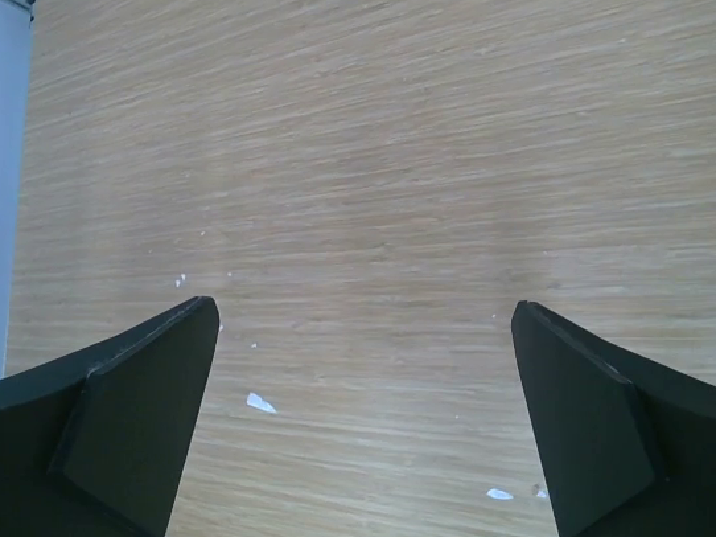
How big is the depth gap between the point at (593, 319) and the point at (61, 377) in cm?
26.5
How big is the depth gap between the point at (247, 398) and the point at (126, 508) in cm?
39.8
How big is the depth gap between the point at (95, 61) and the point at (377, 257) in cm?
23.1
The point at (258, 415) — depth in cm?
49.0
